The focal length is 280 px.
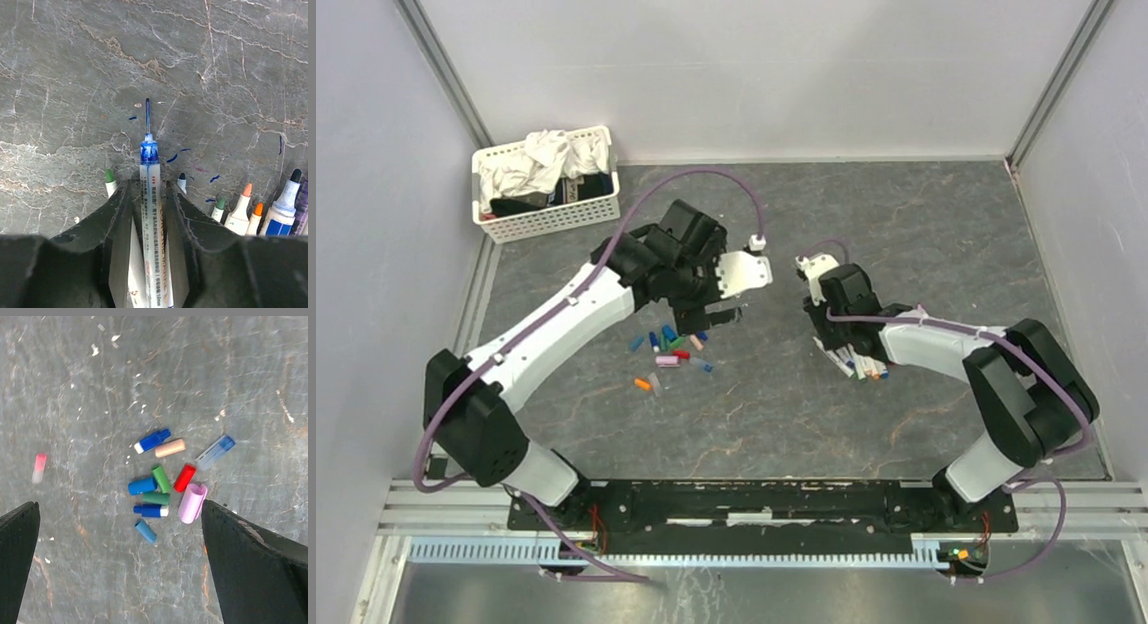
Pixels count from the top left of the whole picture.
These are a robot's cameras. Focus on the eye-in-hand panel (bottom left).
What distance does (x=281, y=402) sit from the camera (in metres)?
0.262

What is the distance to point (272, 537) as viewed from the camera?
0.319 ft

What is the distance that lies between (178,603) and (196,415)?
25.6 centimetres

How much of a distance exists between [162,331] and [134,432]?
0.103 metres

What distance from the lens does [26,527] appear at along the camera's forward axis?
0.120 meters

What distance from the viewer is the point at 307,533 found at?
303 mm

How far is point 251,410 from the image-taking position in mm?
270

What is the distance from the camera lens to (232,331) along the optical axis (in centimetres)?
24.9

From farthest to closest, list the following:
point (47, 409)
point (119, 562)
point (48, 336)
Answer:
point (119, 562) → point (47, 409) → point (48, 336)

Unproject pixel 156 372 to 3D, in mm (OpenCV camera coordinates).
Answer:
(1, -96, 275)

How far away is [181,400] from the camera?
0.280 m

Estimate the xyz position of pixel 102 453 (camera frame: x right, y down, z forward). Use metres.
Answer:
(-0.061, -0.019, 0.322)

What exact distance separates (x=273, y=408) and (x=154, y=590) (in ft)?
0.900

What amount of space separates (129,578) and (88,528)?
92mm

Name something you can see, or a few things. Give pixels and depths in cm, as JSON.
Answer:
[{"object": "pen caps", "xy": [160, 479], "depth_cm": 30.7}]

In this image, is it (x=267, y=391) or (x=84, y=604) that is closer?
(x=267, y=391)

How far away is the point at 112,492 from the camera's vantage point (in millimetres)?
340
